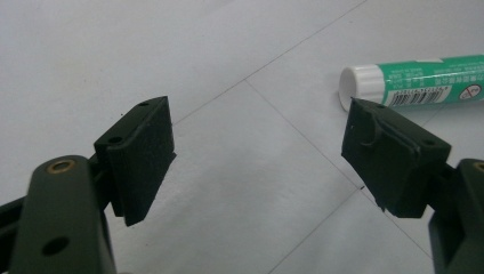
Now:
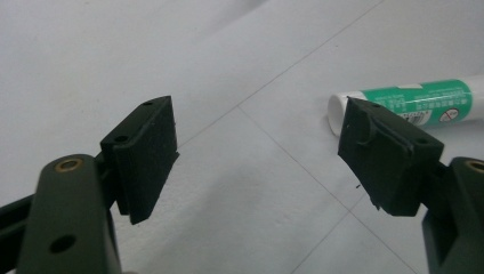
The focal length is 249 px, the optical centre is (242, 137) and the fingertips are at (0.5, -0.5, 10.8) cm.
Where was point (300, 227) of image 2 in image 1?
[306, 203]
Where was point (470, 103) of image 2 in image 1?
out of view
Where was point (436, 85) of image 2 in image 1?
[458, 59]
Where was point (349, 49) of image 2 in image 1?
[365, 25]
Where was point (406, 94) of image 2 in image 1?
[425, 67]
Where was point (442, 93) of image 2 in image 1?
[465, 67]
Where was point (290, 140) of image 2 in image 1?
[298, 115]
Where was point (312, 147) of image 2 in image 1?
[321, 123]
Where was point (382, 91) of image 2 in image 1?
[399, 65]
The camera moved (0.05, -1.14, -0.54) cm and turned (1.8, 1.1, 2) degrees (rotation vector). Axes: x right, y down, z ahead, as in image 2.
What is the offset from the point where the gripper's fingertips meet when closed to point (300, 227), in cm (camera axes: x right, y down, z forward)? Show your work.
Match in image 1: (306, 203)
Lens distortion: small
With the camera's turn undone = (306, 203) rotated by (-1.8, -1.1, -2) degrees = (304, 209)
Disparity in y = 209 - 227 = -18 px
Pixels from centre = 209 - 137 = 72 px
Depth = (focal length * move down - pixels from centre * move ahead) / disparity = (249 * (-1.14) - 72 * (-0.54)) / (-18) = (-283.86 - (-38.88)) / (-18) = -244.98 / (-18) = 13.6 cm
Right of the camera = (x - centre x) * depth / focal length = (300 - 242) * 13.6 / 249 = 3.2 cm
Down from the camera = (y - centre y) * depth / focal length = (227 - 137) * 13.6 / 249 = 4.9 cm
Offset = (right, down, depth) - fingertips = (3.2, 4.9, 13.6) - (0.5, -0.5, 10.8) = (2.7, 5.4, 2.8) cm
Would the fingertips close on that exact spot? no
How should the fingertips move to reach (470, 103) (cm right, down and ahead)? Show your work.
Match in image 1: out of view, so can't triangulate
Estimated depth ≈ 13.4 cm
Right of the camera ≈ 12.5 cm
Down from the camera ≈ -1.8 cm
Offset = (right, down, depth) - fingertips = (12.5, -1.8, 13.4) - (0.5, -0.5, 10.8) = (12.0, -1.3, 2.6) cm
Would the fingertips close on that exact spot? no
